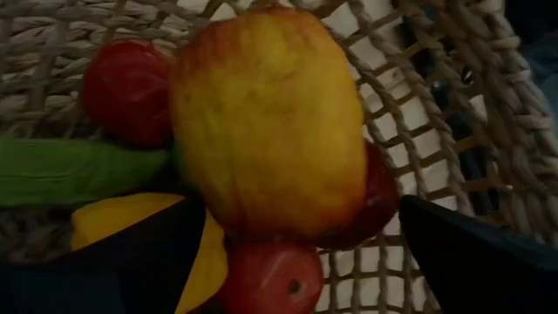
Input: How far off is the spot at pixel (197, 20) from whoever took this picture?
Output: About 0.189 metres from the camera.
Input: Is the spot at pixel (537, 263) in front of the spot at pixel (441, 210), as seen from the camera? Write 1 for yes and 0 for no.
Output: 1
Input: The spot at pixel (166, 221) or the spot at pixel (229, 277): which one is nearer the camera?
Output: Pretty sure it's the spot at pixel (166, 221).
